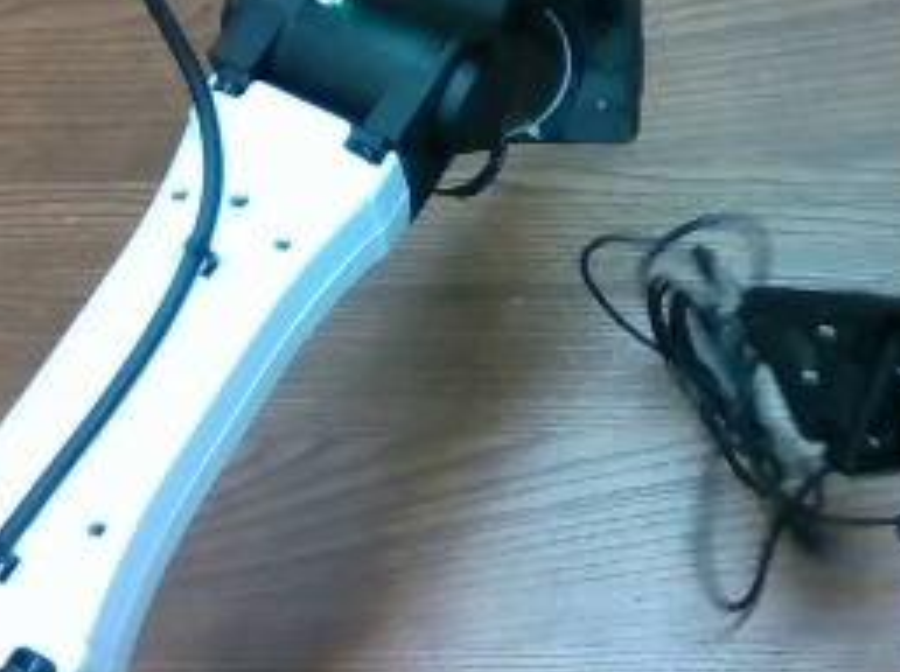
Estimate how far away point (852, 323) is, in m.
0.647
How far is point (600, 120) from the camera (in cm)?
65.3
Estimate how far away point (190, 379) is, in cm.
43.5
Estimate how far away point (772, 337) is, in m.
0.701
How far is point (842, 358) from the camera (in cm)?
65.1
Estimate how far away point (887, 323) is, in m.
0.651
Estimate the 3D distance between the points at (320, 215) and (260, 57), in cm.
5.4
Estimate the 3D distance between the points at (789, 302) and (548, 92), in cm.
15.3
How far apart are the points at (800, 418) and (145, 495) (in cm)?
31.9
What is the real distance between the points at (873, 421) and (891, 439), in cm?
1.8
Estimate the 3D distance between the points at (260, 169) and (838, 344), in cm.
28.0
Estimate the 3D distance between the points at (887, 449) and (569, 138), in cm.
18.1
